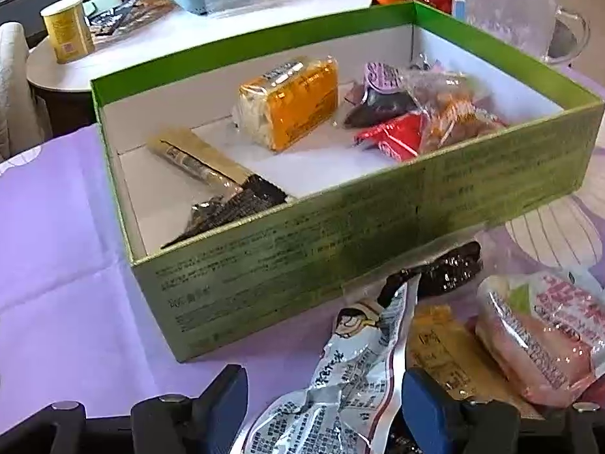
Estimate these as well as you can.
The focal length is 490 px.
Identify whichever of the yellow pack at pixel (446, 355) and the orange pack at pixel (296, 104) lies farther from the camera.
The orange pack is more distant.
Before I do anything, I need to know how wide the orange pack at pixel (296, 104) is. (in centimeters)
Maybe 5.3 centimeters.
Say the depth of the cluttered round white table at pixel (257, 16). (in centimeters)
Approximately 83.8 centimeters.
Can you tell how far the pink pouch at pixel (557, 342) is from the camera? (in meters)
The depth is 0.186 meters.
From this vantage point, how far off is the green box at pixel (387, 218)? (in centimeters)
Depth: 22.2 centimeters.
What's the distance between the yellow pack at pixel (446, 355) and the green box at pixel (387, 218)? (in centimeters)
It's about 6.7 centimeters.
